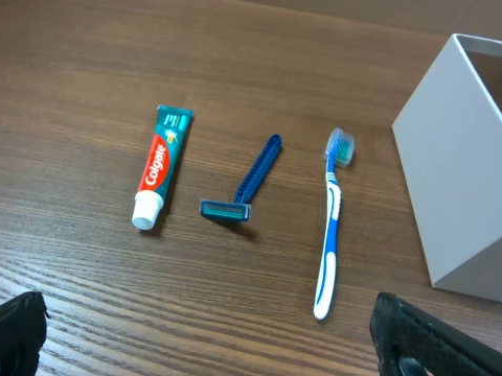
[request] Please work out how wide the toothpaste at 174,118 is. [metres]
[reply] Roughly 0.022 m.
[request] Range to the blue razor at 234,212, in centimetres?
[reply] Roughly 25.6 cm.
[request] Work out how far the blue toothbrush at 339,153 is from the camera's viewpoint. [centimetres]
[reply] Roughly 31.2 cm.
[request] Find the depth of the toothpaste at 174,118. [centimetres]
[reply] Roughly 32.2 cm.
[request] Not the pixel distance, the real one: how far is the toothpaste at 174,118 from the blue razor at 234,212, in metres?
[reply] Roughly 0.120 m.
